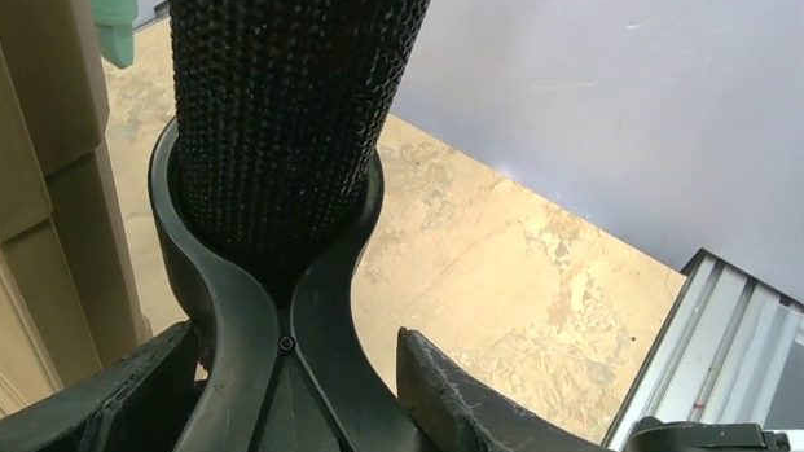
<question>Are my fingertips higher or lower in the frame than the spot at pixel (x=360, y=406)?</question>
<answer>higher</answer>
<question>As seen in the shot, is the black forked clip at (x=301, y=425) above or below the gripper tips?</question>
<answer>below</answer>
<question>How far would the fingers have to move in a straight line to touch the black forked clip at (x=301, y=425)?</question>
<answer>roughly 4.8 centimeters</answer>
